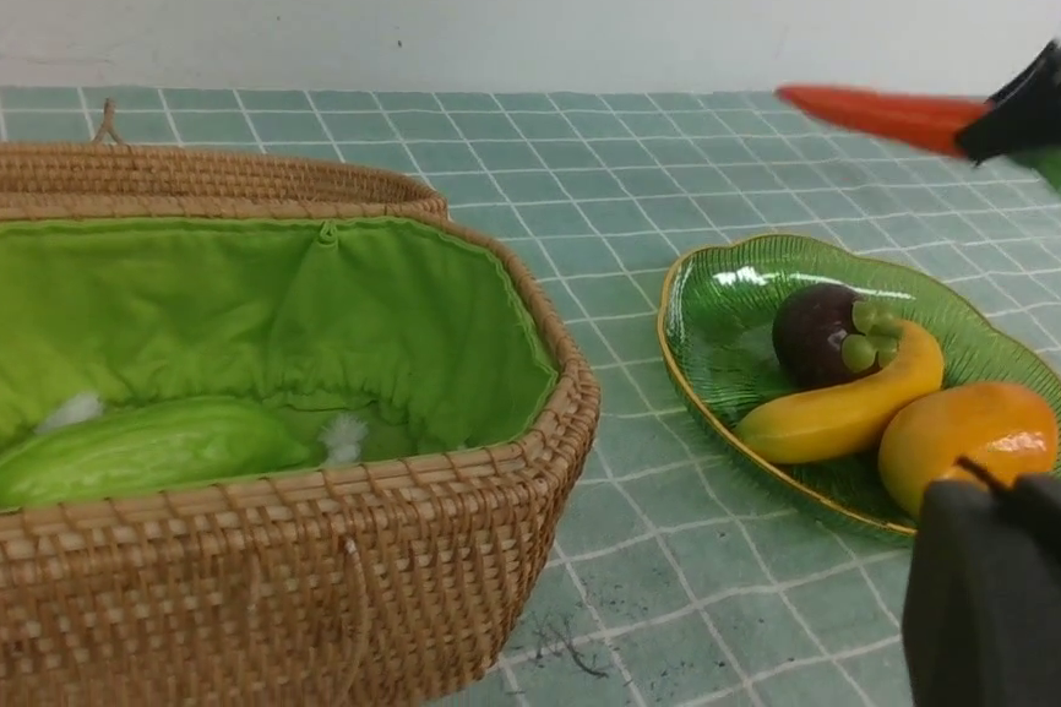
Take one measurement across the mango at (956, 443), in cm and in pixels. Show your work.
Actual size ~ 9.6 cm
Endpoints: (878, 470), (1052, 411)
Size in the image = sqrt((1052 - 878)**2 + (470 - 411)**2) = 184 px
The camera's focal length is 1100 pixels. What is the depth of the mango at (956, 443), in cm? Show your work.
Distance from the camera = focal length * actual size / size in the image = 1100 * 9.6 / 184 = 57.4 cm
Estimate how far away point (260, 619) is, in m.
0.344
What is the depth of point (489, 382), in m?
0.452
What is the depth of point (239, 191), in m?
0.558
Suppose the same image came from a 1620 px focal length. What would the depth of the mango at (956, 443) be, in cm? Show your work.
Distance from the camera = focal length * actual size / size in the image = 1620 * 9.6 / 184 = 84.5 cm
